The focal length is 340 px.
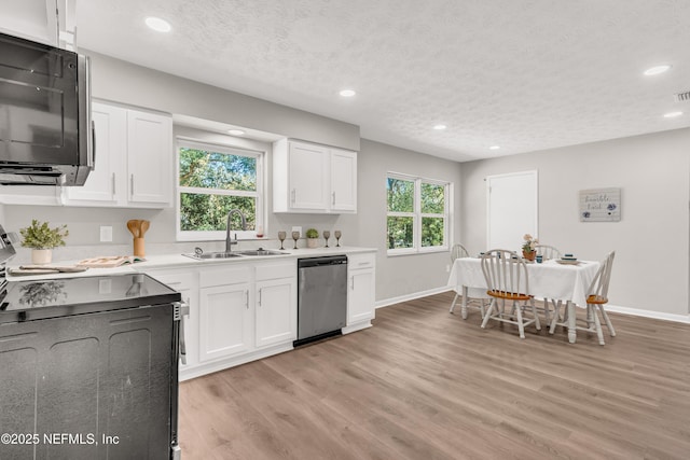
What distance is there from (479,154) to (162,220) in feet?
16.7

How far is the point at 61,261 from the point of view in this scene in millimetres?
2561

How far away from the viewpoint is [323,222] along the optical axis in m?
4.39

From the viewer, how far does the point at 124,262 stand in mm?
2477

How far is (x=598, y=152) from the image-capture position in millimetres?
5031

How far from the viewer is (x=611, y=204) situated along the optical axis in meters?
4.91

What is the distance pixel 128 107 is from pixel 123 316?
203 cm

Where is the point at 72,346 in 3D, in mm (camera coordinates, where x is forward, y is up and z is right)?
(1277, -432, -1010)

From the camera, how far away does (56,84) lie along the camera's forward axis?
4.02ft

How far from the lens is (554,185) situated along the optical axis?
545 cm

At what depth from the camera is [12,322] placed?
1.18 metres

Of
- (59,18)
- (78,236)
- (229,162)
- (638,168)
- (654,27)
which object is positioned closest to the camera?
(59,18)

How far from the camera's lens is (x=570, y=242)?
5309 millimetres

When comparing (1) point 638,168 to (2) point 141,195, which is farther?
(1) point 638,168

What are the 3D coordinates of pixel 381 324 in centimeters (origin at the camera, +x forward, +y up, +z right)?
(423, -117, 44)

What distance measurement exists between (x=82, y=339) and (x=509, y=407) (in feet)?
8.00

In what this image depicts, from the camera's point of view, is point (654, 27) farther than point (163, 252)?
No

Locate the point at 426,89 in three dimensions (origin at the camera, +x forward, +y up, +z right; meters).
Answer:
(3.24, 1.32, 0.77)

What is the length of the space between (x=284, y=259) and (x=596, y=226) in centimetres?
467

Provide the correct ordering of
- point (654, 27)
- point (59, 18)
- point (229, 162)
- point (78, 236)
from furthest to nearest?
point (229, 162) > point (78, 236) > point (654, 27) > point (59, 18)

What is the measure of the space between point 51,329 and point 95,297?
7.1 inches

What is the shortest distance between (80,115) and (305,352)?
262cm
